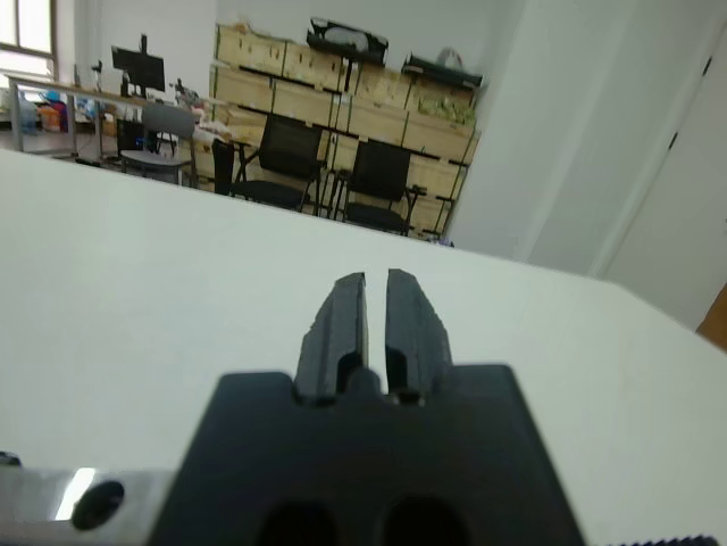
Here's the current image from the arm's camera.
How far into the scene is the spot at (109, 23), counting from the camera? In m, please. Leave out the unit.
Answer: 3.10
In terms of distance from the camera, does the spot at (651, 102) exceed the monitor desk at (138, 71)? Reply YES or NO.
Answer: NO.
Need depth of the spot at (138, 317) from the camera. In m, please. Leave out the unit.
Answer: 0.23
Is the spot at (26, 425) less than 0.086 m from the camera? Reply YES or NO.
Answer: NO.
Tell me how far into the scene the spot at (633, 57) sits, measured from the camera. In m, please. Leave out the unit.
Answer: 1.94
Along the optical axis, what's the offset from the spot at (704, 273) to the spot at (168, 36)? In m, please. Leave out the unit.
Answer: 1.39
